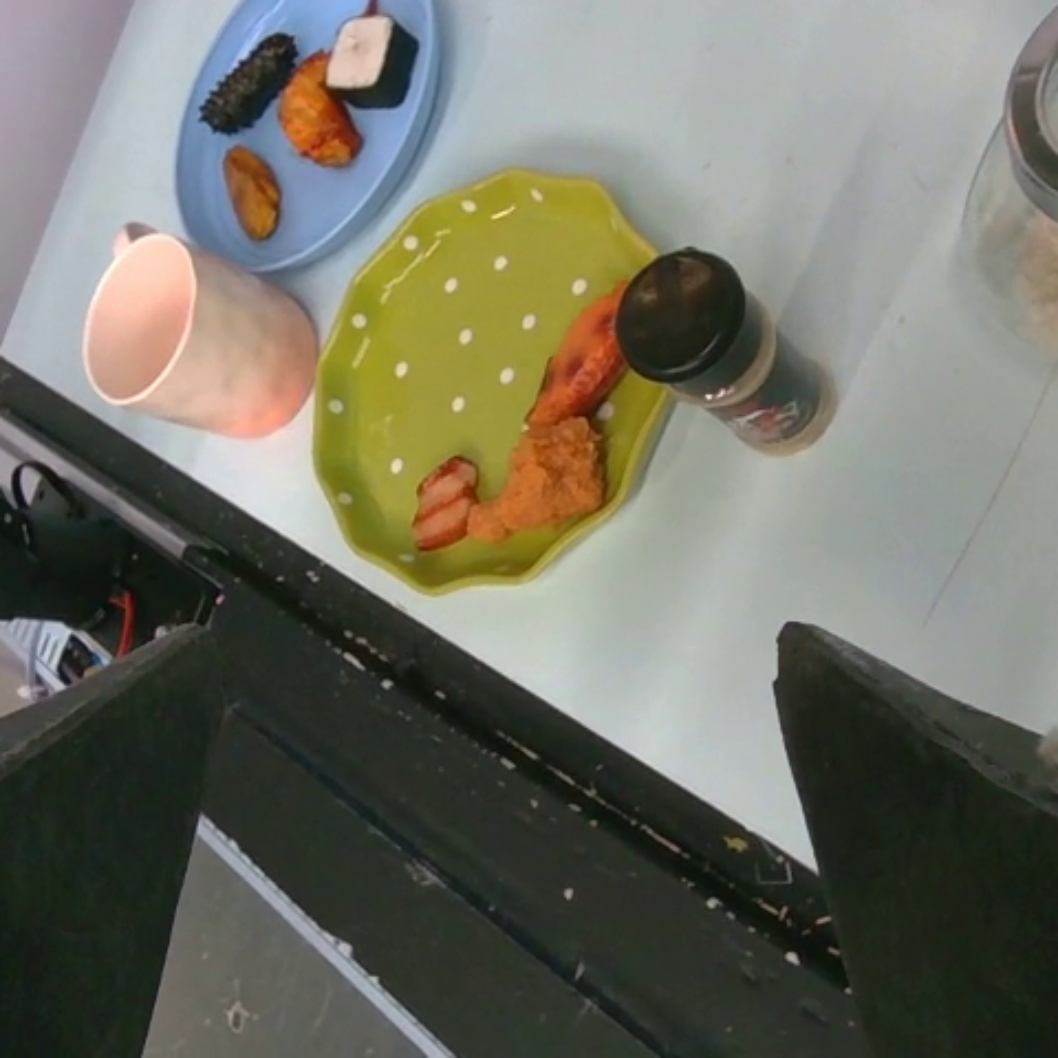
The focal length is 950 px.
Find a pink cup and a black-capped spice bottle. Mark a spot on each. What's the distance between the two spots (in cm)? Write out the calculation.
Pink cup: at (199, 336), depth ≈ 44.5 cm
Black-capped spice bottle: at (704, 342), depth ≈ 27.5 cm
Offset in the image plane ≈ 20.4 cm
Depth offset = 44.5 - 27.5 = 17.0 cm
Straight-line distance = √(offset in the image plane² + depth offset²) = √(20.4² + 17.0²) = 26.6 cm
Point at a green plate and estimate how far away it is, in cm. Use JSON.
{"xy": [510, 252], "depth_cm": 44.2}
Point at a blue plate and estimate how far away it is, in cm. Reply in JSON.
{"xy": [333, 199], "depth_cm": 52.2}
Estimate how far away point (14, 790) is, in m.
0.085
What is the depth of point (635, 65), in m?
0.431
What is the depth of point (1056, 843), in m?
0.074
